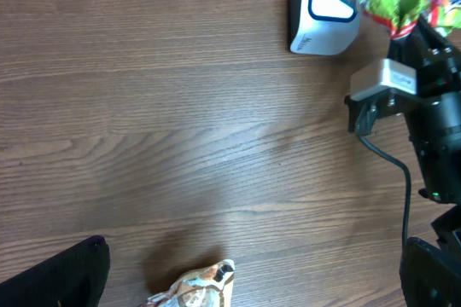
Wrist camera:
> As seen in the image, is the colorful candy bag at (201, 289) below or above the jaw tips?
below
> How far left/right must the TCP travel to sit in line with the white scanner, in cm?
9.9 cm to the right
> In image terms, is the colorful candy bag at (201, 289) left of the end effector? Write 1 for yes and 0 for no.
1
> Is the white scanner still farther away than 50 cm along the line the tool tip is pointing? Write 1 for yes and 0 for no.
0
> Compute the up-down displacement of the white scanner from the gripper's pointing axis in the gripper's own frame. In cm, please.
7.2 cm up
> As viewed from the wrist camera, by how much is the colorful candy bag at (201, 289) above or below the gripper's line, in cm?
22.7 cm down
